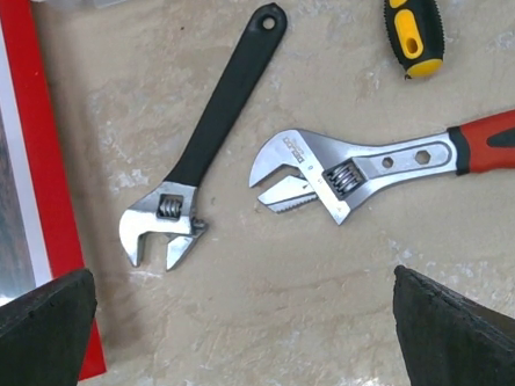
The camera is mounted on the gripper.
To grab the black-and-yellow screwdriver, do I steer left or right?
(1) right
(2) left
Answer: (1)
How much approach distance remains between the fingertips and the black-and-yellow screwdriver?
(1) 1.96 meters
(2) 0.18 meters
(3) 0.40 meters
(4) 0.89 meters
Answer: (2)
